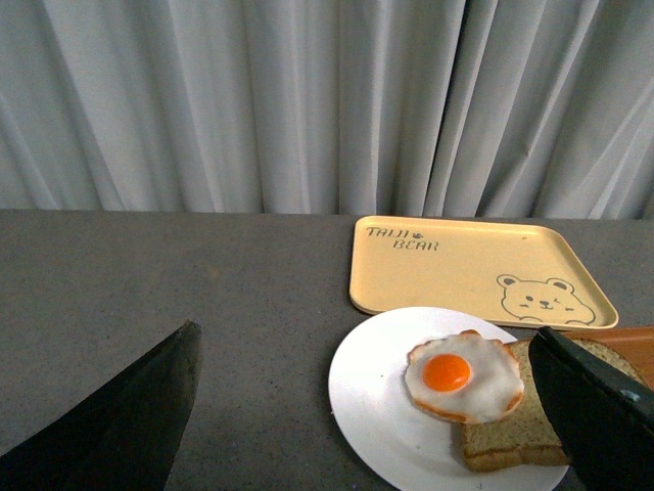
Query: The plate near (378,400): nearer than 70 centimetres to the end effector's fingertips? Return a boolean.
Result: true
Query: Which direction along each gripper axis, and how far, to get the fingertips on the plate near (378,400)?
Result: right by 3.9 centimetres, down by 23.5 centimetres and forward by 17.7 centimetres
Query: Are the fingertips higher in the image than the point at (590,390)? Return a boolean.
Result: true
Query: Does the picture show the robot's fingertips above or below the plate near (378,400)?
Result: above
